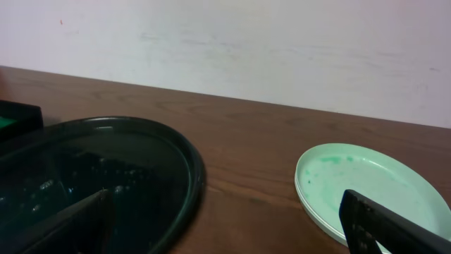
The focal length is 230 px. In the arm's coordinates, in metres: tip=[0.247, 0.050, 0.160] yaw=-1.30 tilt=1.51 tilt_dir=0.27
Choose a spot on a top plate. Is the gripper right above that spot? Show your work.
Top plate: pixel (339, 166)
Spot straight below the gripper: below the picture
Error right in the picture: about 0.183 m
Error up in the picture: about 0.223 m
Picture right, in the arm's axes = (cos(yaw), sin(yaw)) = (cos(-1.30), sin(-1.30)) = (0.267, -0.964)
Picture up, in the arm's axes = (-sin(yaw), cos(yaw)) = (0.964, 0.267)
Move = error right * picture right + error up * picture up = 0.183 * (0.267, -0.964) + 0.223 * (0.964, 0.267) = (0.264, -0.117) m
New position = tip + move = (0.247, 0.050) + (0.264, -0.117) = (0.511, -0.067) m
Length of the move = sqrt(0.264^2 + (-0.117)^2) = 0.289 m
Lined up (within 0.02 m)? 0.289 >= 0.02, so no
